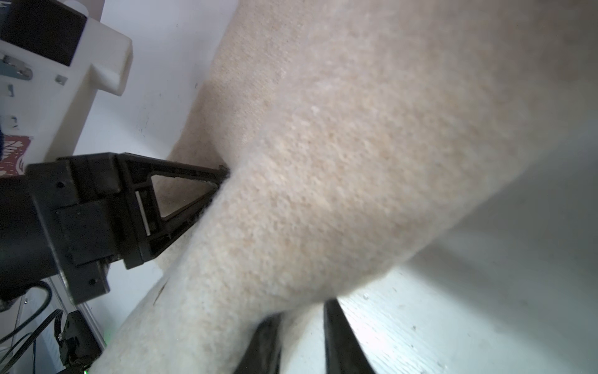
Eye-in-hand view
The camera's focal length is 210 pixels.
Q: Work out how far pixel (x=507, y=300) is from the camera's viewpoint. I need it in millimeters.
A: 109mm
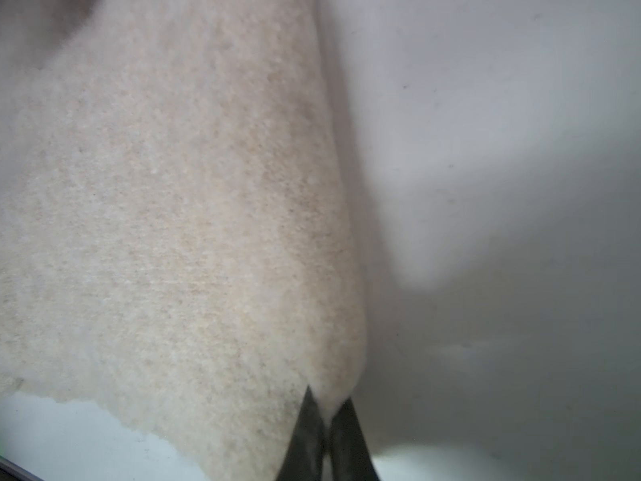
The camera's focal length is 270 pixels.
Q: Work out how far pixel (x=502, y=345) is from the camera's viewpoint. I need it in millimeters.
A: 81mm
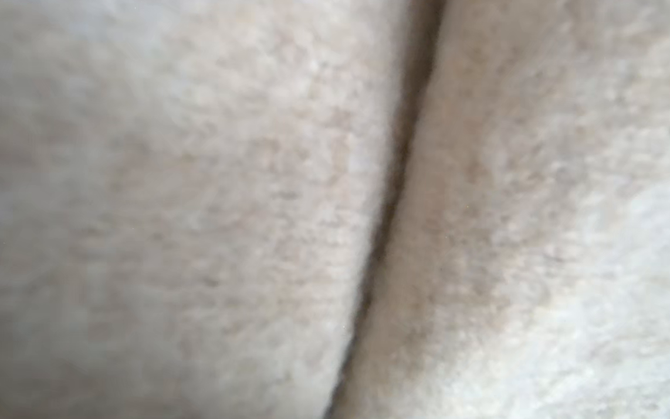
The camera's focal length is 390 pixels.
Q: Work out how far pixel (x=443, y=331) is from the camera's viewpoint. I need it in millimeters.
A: 75mm
